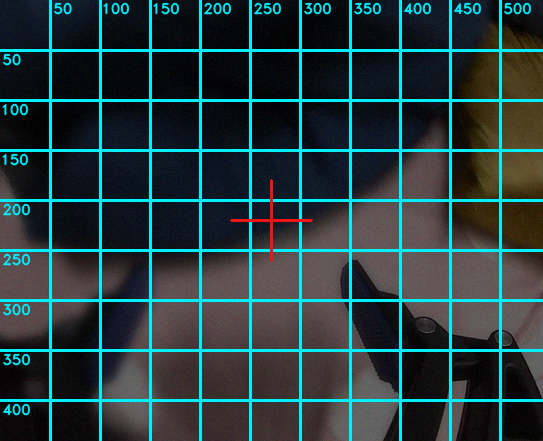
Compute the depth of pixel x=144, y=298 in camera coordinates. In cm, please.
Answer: 10.1 cm
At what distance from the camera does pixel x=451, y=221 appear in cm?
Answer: 23.4 cm
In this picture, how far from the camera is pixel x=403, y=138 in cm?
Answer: 20.8 cm
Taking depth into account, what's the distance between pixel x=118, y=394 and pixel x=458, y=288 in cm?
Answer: 29.1 cm
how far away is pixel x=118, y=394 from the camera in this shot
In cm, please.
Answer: 18.8 cm
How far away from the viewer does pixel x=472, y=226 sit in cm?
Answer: 23.5 cm
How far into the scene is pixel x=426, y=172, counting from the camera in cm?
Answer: 23.8 cm
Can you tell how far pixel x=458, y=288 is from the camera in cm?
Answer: 22.2 cm
